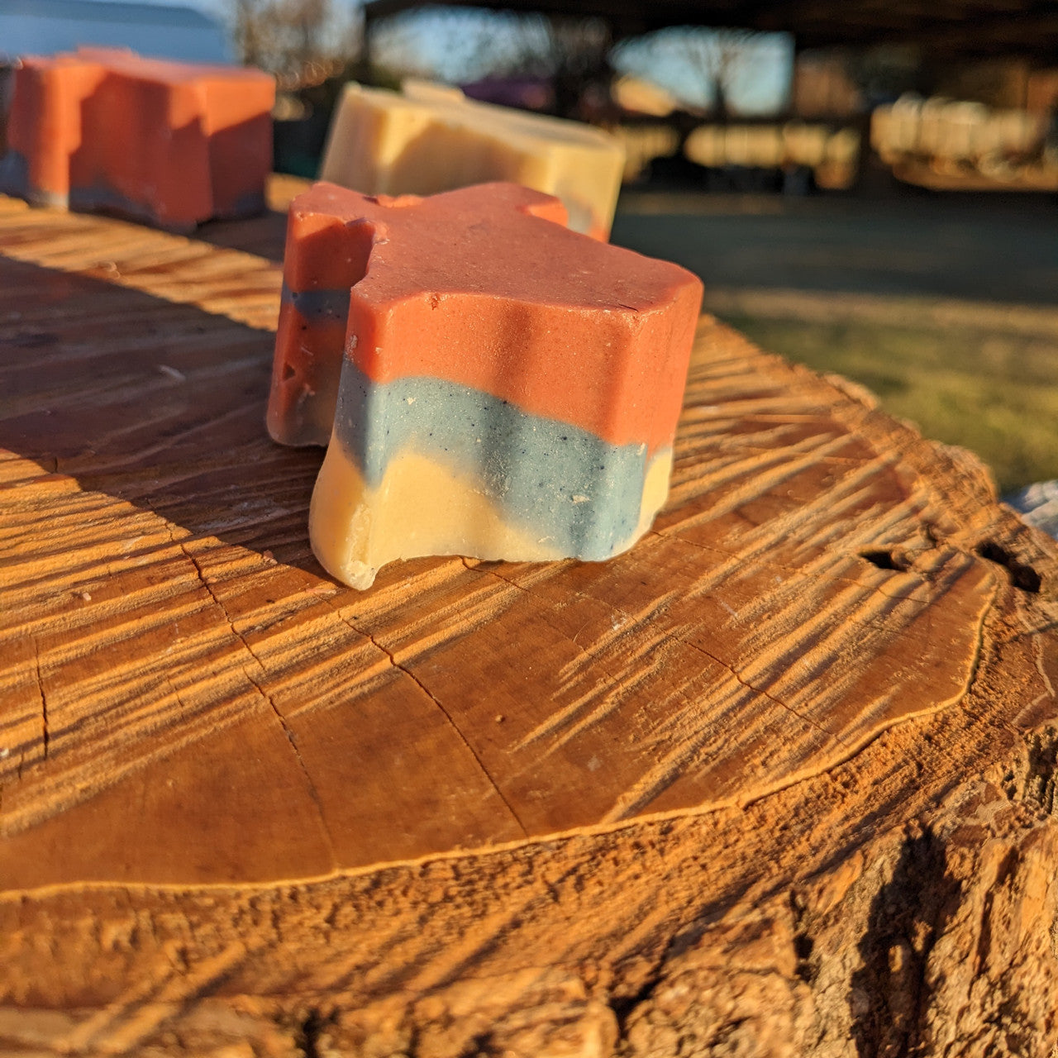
### Can you estimate how wide the texas-shaped soap bar at <474, 377> actually is? Roughly is fine. Write numbers in words.
seven centimetres

### What distance is the texas-shaped soap bar at <474, 377> from the camera at? Roughly is fine. Write numbers in words.
twenty-five centimetres

